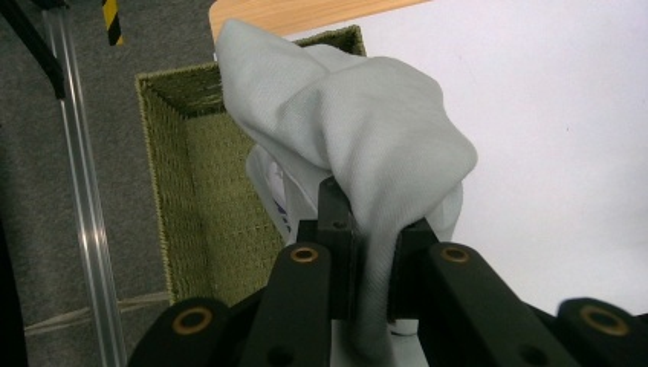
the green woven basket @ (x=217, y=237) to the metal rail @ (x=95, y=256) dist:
937 mm.
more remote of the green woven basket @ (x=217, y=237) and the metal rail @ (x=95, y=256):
The metal rail.
